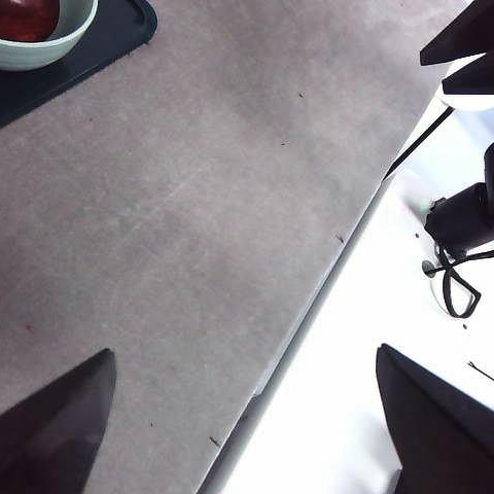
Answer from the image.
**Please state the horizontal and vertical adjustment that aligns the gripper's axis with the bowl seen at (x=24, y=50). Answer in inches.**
5.3 in to the left, 3.3 in up

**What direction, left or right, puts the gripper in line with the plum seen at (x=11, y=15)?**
left

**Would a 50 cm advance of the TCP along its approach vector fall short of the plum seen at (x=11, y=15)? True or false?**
false

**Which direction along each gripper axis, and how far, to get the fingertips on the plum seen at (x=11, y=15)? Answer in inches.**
6.2 in to the left, 4.2 in up, 9.5 in forward

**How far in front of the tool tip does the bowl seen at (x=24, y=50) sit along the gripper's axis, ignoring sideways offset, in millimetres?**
around 196 mm

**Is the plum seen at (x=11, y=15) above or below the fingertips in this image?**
above

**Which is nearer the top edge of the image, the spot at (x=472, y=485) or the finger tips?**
the finger tips

